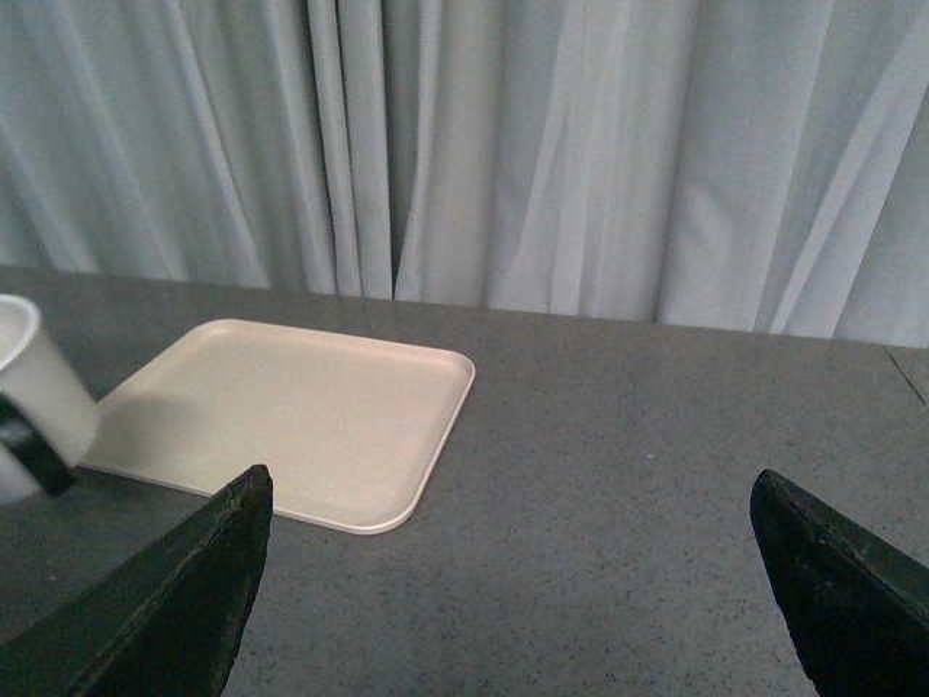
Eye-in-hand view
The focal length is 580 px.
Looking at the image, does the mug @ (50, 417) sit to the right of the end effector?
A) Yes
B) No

B)

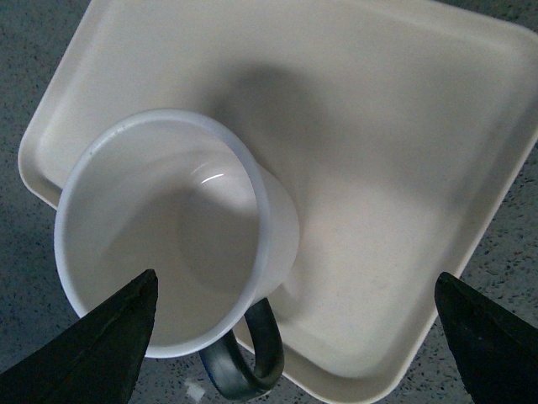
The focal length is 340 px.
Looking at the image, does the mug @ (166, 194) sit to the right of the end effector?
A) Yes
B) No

B)

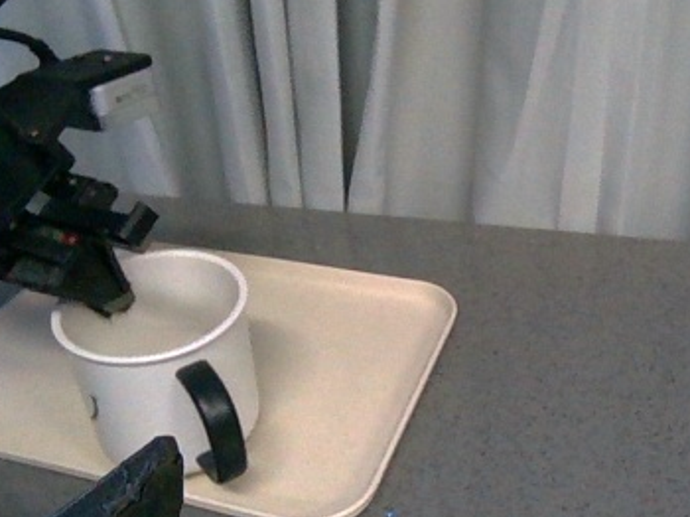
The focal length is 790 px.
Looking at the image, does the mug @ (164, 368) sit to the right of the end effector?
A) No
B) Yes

A)

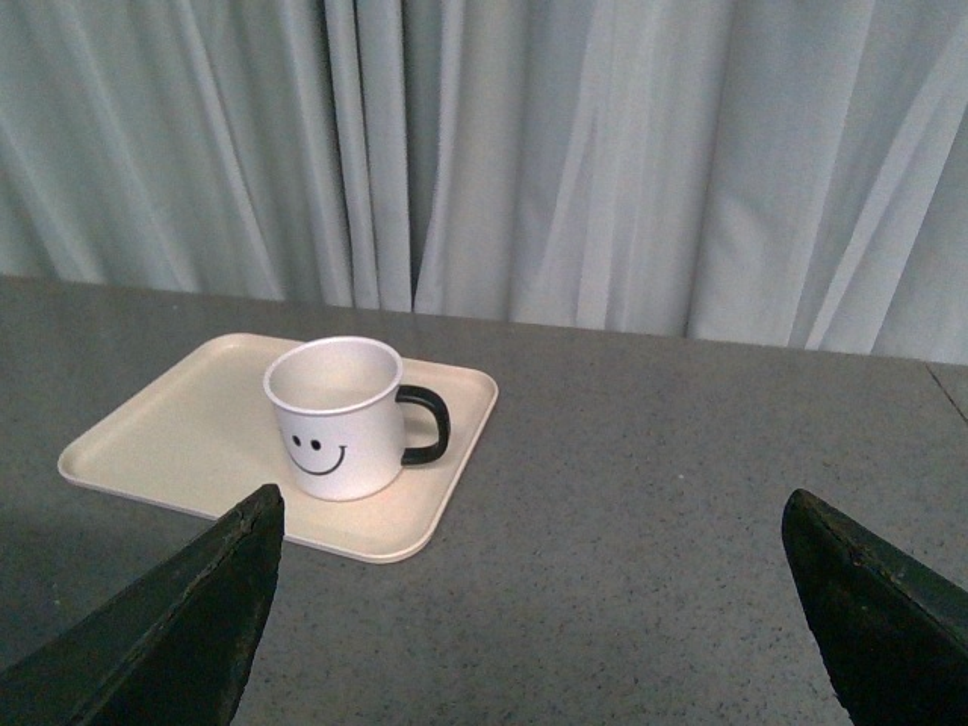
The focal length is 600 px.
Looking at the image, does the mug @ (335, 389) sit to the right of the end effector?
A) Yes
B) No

B)

